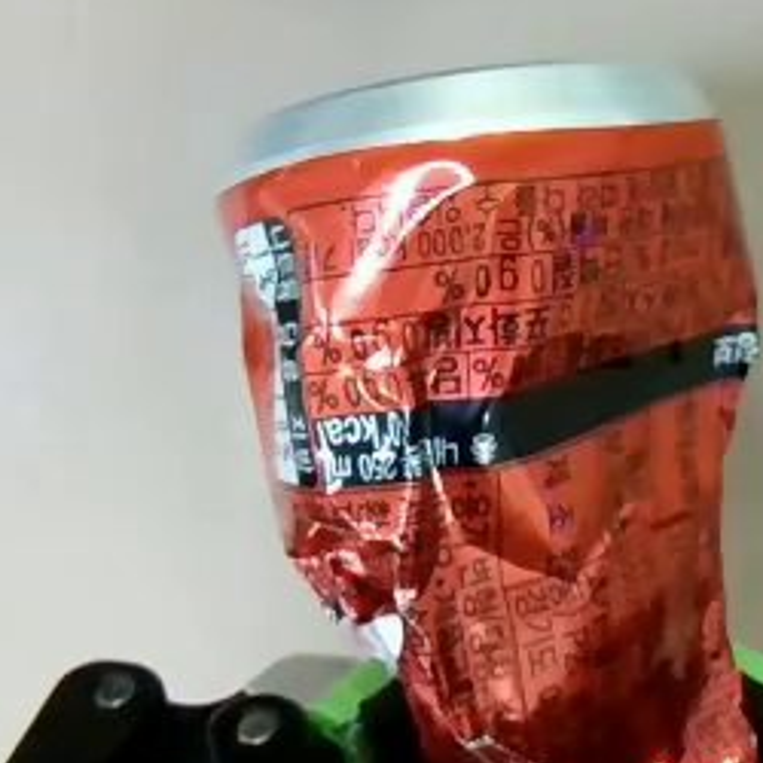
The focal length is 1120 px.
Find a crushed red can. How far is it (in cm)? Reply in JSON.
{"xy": [505, 303], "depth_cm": 9.5}
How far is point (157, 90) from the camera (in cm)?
18.7
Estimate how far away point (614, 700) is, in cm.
10.1
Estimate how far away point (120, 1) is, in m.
0.188
